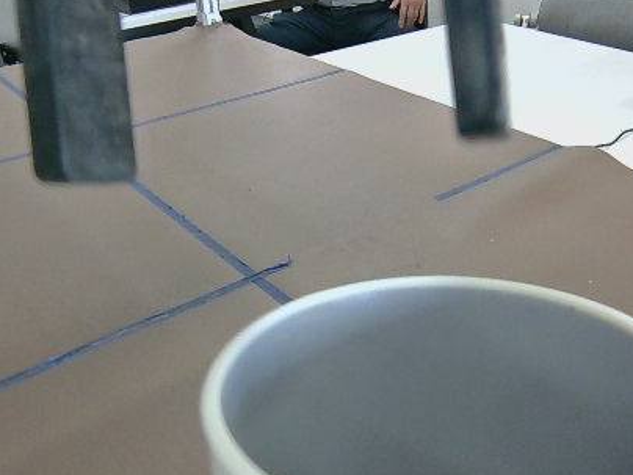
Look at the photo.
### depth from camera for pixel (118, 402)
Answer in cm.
48.4cm

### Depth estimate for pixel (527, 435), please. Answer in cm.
13.1cm

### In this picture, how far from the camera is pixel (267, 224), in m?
0.682m

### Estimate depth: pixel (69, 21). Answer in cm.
21.2cm

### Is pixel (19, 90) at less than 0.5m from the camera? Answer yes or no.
no

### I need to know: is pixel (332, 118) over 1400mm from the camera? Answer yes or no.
no

